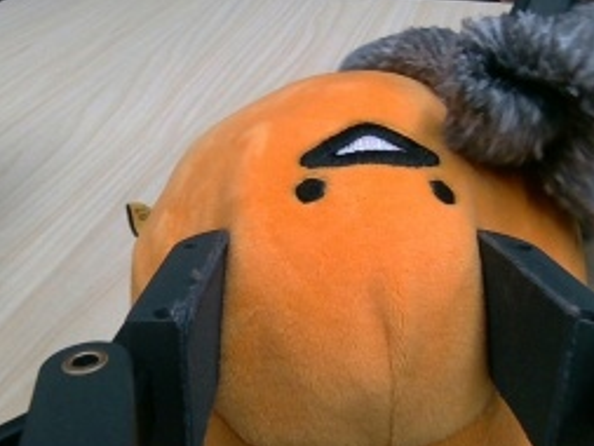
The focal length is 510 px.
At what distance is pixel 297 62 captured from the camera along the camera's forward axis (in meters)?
0.372

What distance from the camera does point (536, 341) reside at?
3.03 inches

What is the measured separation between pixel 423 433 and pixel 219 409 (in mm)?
35

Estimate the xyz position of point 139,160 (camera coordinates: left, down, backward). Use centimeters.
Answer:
(8.8, -3.5, -28.9)

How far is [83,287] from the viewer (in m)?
0.219

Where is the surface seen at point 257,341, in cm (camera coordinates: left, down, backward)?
(0.7, 2.0, -8.7)

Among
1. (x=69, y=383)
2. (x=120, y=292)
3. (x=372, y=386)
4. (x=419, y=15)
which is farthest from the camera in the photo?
(x=419, y=15)

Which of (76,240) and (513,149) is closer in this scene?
(513,149)

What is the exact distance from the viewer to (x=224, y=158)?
0.379 feet

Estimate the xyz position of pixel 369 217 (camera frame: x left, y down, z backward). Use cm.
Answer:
(-1.3, -0.1, -9.2)

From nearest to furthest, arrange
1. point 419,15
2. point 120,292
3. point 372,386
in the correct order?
1. point 372,386
2. point 120,292
3. point 419,15

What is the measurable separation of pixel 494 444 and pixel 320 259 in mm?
46

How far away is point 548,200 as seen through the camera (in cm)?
11.5

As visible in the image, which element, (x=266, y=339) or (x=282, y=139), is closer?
(x=266, y=339)

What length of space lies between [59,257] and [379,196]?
0.187 meters

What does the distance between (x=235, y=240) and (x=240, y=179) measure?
1.4 cm

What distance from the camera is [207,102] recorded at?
336 mm

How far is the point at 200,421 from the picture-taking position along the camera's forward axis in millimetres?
77

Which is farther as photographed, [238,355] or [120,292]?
[120,292]

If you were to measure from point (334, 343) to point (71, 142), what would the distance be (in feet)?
0.902

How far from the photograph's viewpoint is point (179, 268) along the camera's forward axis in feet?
0.273

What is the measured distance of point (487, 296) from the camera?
0.302ft

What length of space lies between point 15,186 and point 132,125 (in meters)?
0.077
